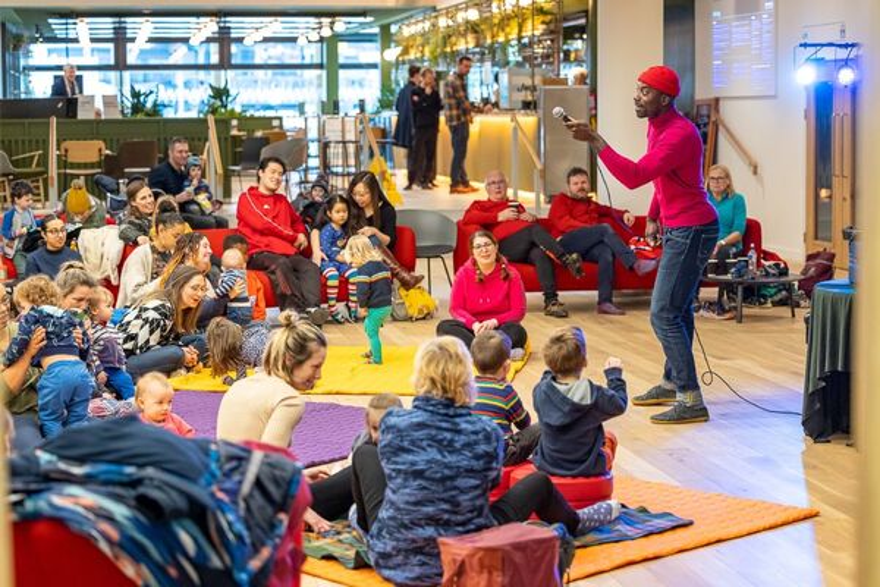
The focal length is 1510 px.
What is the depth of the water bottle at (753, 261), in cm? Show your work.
Edges: (752, 244), (753, 275)
Actual size: about 22.0 cm
Size in the image = sqrt((753 - 752)^2 + (275 - 244)^2) = 31 px
Distance from the camera = focal length * actual size / size in the image = 1510 * 22.0 / 31 = 1071.6 cm
